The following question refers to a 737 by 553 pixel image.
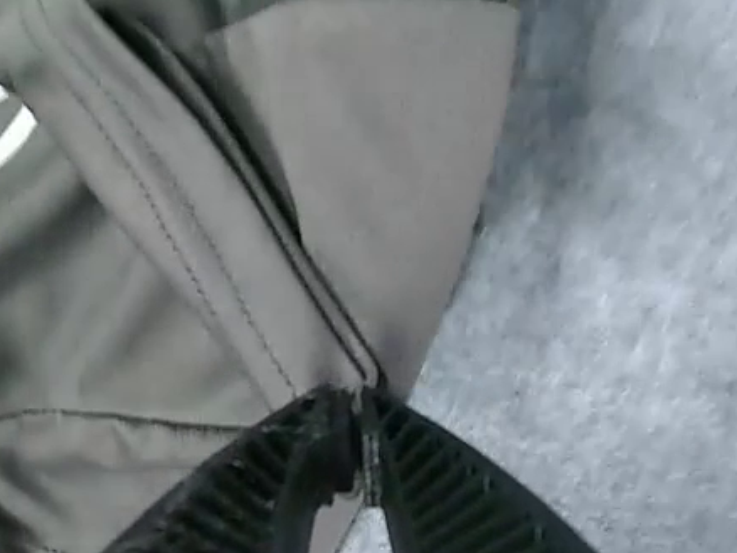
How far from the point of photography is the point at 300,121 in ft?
0.58

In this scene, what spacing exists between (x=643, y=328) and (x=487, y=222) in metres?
0.05

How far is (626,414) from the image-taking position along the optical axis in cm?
21.3

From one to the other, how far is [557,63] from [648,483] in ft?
0.40

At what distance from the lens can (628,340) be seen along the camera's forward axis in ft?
0.68

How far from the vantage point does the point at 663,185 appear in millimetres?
191

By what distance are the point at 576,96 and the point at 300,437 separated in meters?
0.11

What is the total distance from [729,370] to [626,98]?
0.267ft

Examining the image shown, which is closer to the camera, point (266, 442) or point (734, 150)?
point (266, 442)

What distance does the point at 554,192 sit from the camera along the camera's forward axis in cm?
19.4

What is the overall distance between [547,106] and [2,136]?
0.430ft

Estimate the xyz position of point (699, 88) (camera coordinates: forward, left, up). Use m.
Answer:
(0.183, -0.080, 0.045)

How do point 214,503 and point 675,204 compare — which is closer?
point 214,503

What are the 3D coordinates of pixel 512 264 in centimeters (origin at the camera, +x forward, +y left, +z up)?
(20.1, -3.8, 0.3)

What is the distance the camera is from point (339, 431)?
0.12 meters

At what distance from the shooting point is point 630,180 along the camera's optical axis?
0.628 feet

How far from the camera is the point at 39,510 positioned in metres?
0.22

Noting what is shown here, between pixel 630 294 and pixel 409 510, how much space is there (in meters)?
0.12

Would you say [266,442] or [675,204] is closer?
[266,442]

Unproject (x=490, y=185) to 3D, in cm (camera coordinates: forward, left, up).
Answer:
(19.4, -3.1, 2.3)

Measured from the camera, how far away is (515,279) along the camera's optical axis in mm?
202
